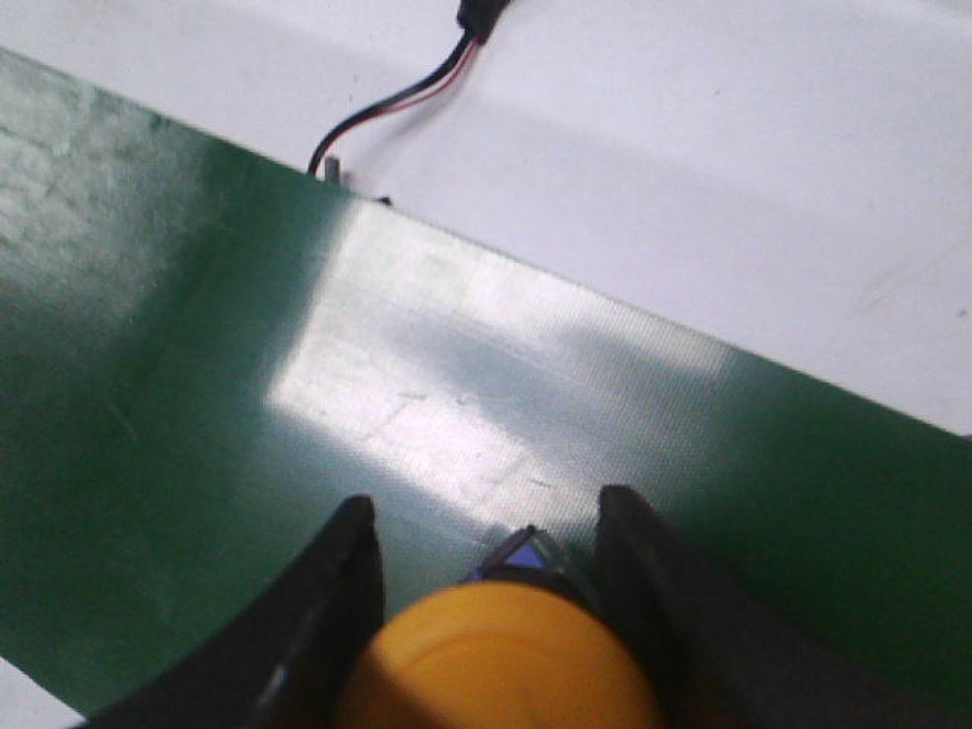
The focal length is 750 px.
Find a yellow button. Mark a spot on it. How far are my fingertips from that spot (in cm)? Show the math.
Where the fingertips would meet: pixel (500, 552), depth ≈ 11.7 cm
Yellow button: pixel (483, 653), depth ≈ 8.2 cm
Ahead = object depth - fingertip depth = 8.2 - 11.7 = -3.5 cm
Right of the fingertips ≈ -0.3 cm
Down from the fingertips ≈ 0.2 cm
Total distance = sqrt(ahead^2 + right^2 + down^2) = sqrt((-3.5)^2 + (-0.3)^2 + 0.2^2) = 3.5 cm
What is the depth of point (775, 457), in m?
0.170
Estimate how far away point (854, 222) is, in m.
0.251
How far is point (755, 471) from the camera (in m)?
0.170
